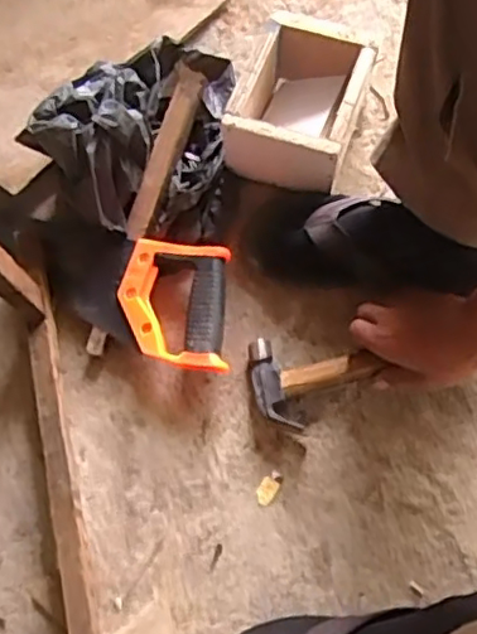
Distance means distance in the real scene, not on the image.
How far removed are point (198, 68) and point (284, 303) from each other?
0.30 meters

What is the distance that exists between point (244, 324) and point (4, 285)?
232 millimetres

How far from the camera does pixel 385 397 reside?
710 mm

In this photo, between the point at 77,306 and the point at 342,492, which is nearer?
the point at 342,492

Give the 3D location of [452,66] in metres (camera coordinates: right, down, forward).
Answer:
(0.161, -0.189, 0.523)

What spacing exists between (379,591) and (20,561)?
0.31 meters

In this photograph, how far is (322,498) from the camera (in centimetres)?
69.3

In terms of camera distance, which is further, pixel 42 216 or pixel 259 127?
pixel 42 216

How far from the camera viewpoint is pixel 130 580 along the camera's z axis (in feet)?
2.27

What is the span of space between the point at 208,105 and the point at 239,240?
172mm

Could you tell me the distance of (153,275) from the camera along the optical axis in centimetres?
74.3

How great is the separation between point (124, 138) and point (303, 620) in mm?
458

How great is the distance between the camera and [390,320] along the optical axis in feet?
2.13

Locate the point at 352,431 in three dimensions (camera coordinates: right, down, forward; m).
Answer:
(0.106, 0.100, 0.705)

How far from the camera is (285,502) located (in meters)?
0.69

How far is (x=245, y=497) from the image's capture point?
2.298ft

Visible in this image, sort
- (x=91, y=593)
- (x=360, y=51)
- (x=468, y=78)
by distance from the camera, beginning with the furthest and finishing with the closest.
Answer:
(x=360, y=51) → (x=91, y=593) → (x=468, y=78)

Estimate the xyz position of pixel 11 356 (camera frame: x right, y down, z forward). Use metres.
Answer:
(-0.228, 0.034, 0.768)

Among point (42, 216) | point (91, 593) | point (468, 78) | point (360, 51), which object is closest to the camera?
point (468, 78)

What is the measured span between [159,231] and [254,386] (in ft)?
0.62

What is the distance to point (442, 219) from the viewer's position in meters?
0.64

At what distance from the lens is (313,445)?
2.315 feet
